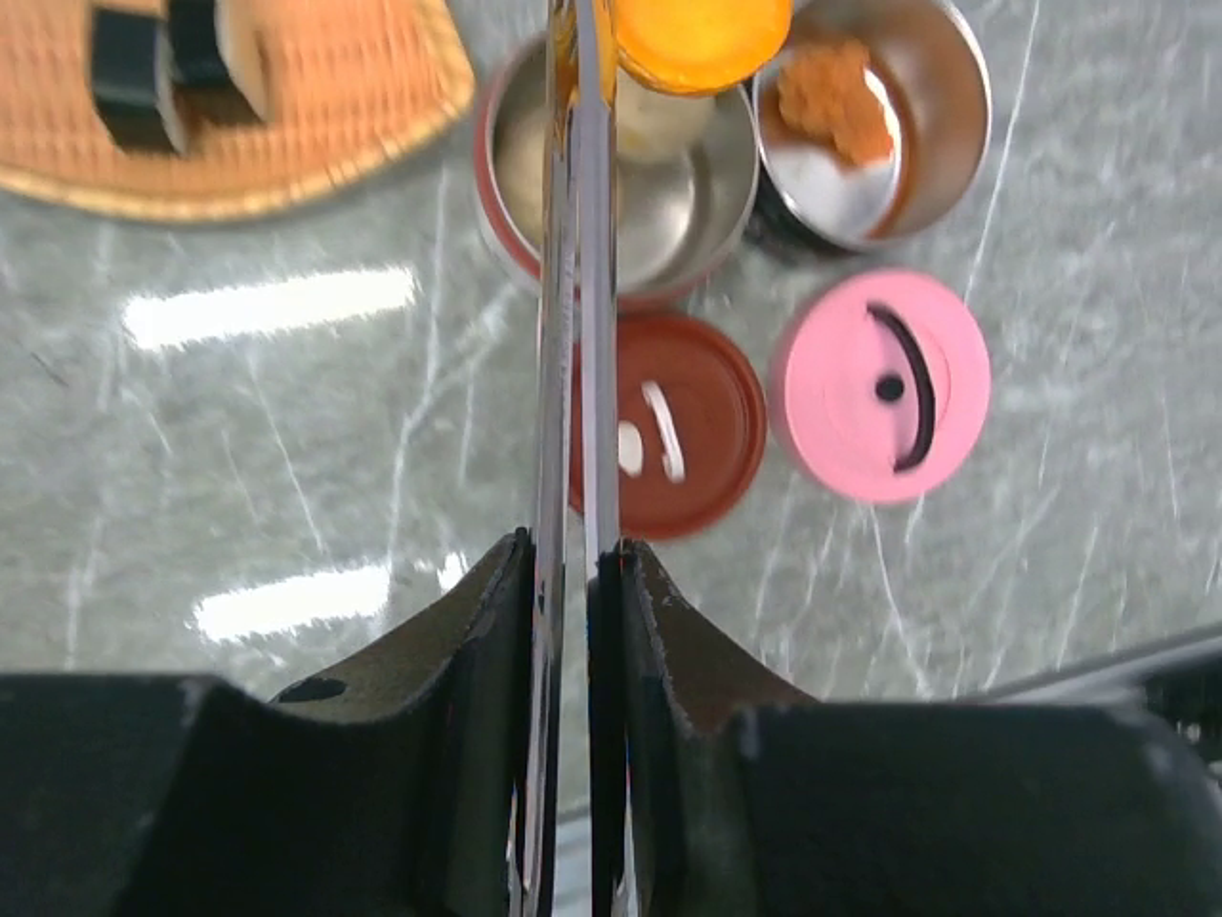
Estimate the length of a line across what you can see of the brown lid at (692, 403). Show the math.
True size ≈ 10.5 cm
Endpoints: (691, 319), (694, 531)
Apparent size = √((694 - 691)² + (531 - 319)²) = 212 px
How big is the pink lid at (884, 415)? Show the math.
True size ≈ 12.0 cm
Endpoints: (884, 272), (884, 501)
Apparent size = 501 - 272 = 229 px
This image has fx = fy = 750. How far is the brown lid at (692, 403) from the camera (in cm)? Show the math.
Distance from the camera = focal length · true size / apparent size = 750 · 10.5 / 212 = 37.1 cm
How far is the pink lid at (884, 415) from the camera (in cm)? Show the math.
Distance from the camera = focal length · true size / apparent size = 750 · 12.0 / 229 = 39.3 cm
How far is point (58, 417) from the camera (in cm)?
32.6
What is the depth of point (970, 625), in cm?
44.3
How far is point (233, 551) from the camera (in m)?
0.348
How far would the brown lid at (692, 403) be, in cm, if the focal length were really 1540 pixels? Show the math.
Distance from the camera = focal length · true size / apparent size = 1540 · 10.5 / 212 = 76.3 cm
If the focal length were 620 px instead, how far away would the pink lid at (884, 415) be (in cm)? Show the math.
Distance from the camera = focal length · true size / apparent size = 620 · 12.0 / 229 = 32.5 cm
